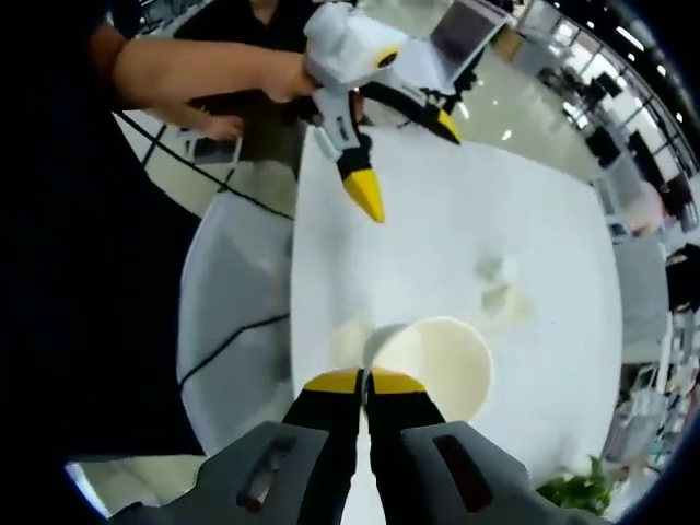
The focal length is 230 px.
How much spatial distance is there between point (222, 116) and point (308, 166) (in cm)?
45.7

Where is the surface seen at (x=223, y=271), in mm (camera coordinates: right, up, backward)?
(-193, -9, -283)

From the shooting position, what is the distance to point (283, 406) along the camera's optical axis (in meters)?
0.355

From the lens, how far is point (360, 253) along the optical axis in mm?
413

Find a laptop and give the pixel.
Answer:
(471,38)

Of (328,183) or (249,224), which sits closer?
(249,224)

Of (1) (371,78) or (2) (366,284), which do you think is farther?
(2) (366,284)

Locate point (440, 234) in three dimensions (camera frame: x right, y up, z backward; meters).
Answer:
(0.156, 0.061, -0.439)

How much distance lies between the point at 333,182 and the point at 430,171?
221 millimetres

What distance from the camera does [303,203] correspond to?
0.428m

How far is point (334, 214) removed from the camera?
0.427 meters

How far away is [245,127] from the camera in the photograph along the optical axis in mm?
597

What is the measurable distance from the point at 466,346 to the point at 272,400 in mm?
375

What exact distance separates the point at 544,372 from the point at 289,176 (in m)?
1.297

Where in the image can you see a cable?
[230,339]

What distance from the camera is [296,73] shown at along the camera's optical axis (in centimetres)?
15.5

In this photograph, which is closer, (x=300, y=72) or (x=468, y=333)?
(x=468, y=333)

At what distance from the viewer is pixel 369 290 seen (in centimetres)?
39.8

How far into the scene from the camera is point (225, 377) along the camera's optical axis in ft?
0.866
